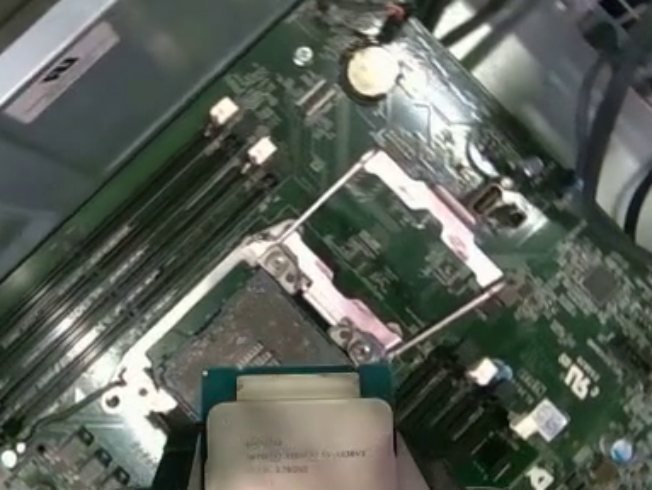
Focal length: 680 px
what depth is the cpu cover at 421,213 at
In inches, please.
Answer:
10.6 in.
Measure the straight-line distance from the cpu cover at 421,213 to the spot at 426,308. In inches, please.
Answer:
1.5 in.
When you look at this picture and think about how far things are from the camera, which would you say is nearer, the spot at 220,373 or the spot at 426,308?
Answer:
The spot at 220,373.
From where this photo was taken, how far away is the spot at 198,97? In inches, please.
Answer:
10.2 in.
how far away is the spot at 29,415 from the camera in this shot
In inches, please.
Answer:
9.9 in.
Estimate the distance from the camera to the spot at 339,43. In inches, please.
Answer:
10.5 in.
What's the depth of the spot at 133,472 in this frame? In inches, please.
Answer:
10.1 in.
